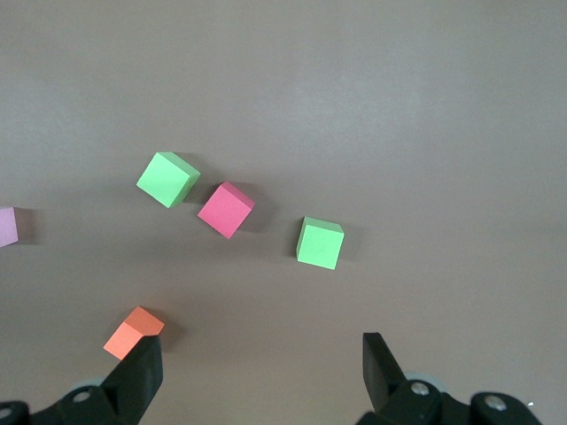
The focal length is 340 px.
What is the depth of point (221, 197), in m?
0.506
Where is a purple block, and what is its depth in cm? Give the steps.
Pixel: (9, 232)
Edges: (9, 208), (9, 243)
Size in the image = 243 − 208 = 35 px
Physical size ≈ 5.9 cm
Distance = focal length × physical size / size in the image = 340 × 5.9 / 35 = 57.3 cm
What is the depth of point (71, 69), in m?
0.529
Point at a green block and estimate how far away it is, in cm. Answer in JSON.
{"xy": [168, 179], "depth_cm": 50.2}
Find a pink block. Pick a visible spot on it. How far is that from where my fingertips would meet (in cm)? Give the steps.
Where the fingertips would meet: pixel (263, 338), depth ≈ 16.4 cm
Pink block: pixel (227, 208), depth ≈ 50.9 cm
Ahead = object depth − fingertip depth = 50.9 − 16.4 = 34.5 cm
Right of the fingertips ≈ -7.6 cm
Down from the fingertips ≈ -6.8 cm
Distance = √(ahead² + right² + down²) = √(34.5² + (-7.6)² + (-6.8)²) = 36.0 cm
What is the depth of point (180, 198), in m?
0.541
